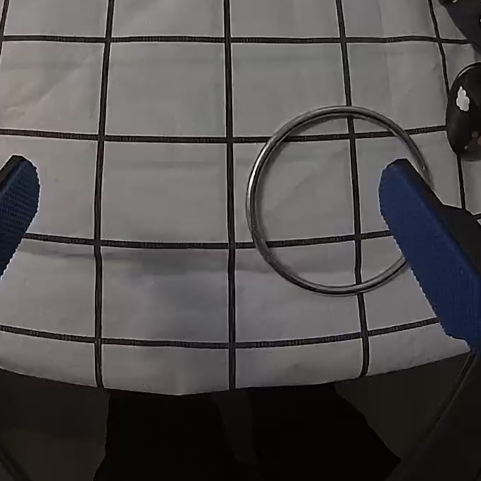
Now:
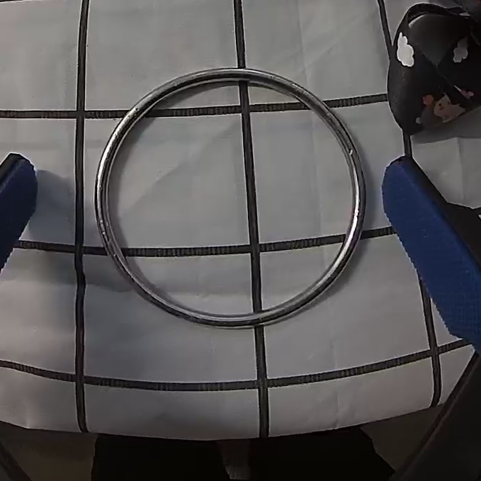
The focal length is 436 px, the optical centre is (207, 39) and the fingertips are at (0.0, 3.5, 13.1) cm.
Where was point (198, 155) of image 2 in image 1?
[320, 170]
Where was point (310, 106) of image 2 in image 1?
[396, 134]
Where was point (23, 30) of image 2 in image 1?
[173, 68]
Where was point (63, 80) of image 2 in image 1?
[214, 112]
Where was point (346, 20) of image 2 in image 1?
[420, 69]
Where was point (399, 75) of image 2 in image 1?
[455, 113]
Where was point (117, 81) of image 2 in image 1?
[258, 114]
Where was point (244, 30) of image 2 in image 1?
[350, 77]
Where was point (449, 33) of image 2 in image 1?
out of view
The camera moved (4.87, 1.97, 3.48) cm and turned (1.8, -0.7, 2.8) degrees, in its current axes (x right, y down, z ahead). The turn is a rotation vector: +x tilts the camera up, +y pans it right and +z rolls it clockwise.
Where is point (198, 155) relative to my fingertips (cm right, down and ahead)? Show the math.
Same point in image 1: (320, 170)
Lens distortion: significant, but it mostly cancels in the depth
With the camera's turn undone = (320, 170) rotated by (-1.8, 0.7, -2.8) degrees = (334, 180)
Shift in x = 334 - 198 = 136 px
Pixels from centre = 334 - 207 = 127 px
Depth = (focal length * move right - pixels from centre * move ahead) / shift = (436 * 4.87 - 127 * 3.48) / 136 = (2123.32 - 441.96) / 136 = 1681.36 / 136 = 12.4 cm
Right of the camera = (x - centre x) * depth / focal length = (198 - 207) * 12.4 / 436 = -0.3 cm
Down from the camera = (y - centre y) * depth / focal length = (155 - 39) * 12.4 / 436 = 3.3 cm
Offset = (right, down, depth) - fingertips = (-0.3, 3.3, 12.4) - (0.0, 3.5, 13.1) = (-0.3, -0.2, -0.7) cm
Would the fingertips close on that exact spot? yes
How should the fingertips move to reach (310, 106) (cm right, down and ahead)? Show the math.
Same point in image 1: (396, 134)
Lens distortion: too large to triangulate
Depth by eye ~ 12.0 cm
Right of the camera = (x - centre x) * depth / focal length = (310 - 207) * 12.0 / 436 = 2.8 cm
Down from the camera = (y - centre y) * depth / focal length = (106 - 39) * 12.0 / 436 = 1.8 cm
Offset = (right, down, depth) - fingertips = (2.8, 1.8, 12.0) - (0.0, 3.5, 13.1) = (2.8, -1.7, -1.1) cm
Would the fingertips close on that exact spot? no
